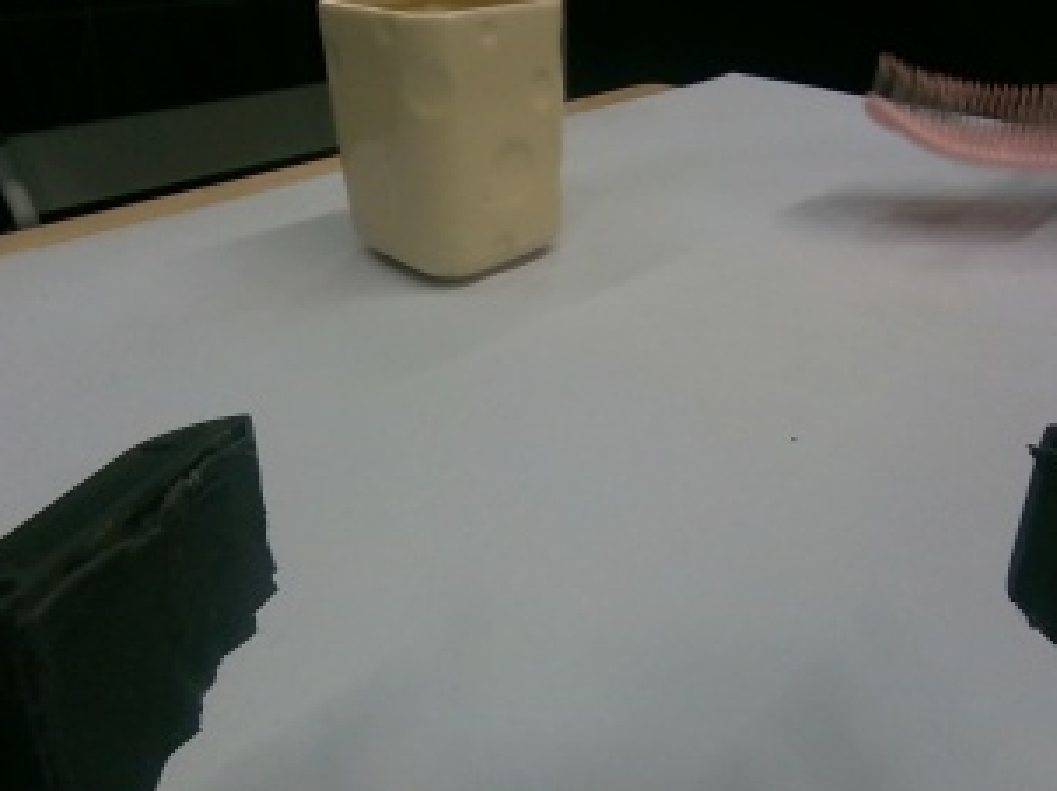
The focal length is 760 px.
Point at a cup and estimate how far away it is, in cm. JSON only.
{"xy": [446, 64], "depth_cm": 29.2}
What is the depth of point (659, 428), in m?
0.259
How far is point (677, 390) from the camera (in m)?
0.278
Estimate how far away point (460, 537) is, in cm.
21.6
